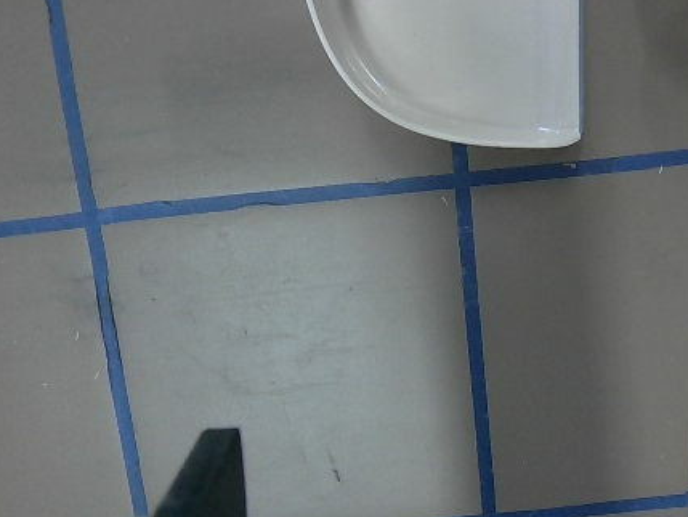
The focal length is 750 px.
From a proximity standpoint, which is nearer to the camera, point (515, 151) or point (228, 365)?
point (515, 151)

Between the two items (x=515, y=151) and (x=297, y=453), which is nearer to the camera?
(x=515, y=151)

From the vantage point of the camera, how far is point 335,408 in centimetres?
51.0

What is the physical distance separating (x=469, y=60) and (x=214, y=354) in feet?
0.825

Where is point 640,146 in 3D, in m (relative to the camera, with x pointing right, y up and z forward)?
(0.188, 0.071, 0.461)

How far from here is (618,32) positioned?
448mm

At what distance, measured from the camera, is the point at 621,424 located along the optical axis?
49.8cm

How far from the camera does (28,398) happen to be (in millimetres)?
524

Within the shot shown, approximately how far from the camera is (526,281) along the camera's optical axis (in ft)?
1.584

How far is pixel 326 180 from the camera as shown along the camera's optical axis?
1.574ft

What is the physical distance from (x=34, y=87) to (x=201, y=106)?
0.103m

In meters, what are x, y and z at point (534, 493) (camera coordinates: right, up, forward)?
(0.132, -0.163, 0.512)

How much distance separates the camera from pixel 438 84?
45.8cm

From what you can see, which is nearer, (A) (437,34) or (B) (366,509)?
(A) (437,34)

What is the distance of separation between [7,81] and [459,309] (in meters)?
0.317

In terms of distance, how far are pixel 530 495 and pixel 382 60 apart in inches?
12.17

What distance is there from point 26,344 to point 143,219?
0.117 meters

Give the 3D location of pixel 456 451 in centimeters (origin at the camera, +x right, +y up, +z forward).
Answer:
(7.7, -13.2, 51.0)

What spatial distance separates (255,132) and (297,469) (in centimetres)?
22.9

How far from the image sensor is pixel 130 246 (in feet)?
1.633

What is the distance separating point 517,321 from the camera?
1.604 feet
